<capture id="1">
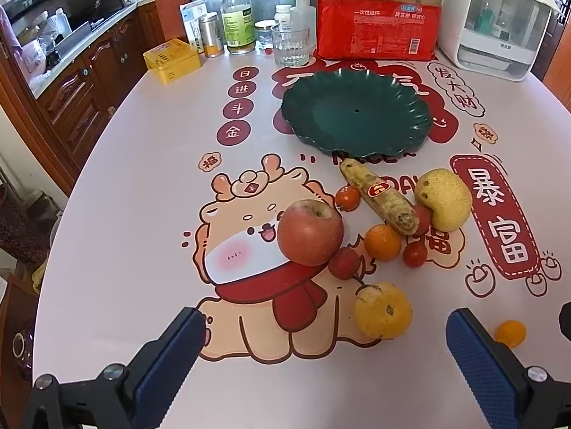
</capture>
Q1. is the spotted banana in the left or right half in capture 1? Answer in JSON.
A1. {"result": "right"}

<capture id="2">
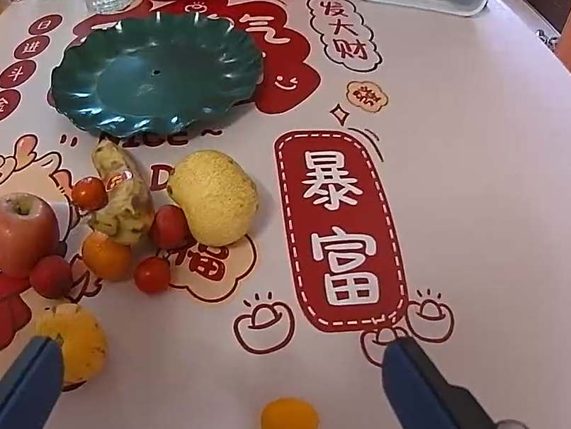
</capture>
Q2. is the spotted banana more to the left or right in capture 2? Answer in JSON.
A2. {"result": "left"}

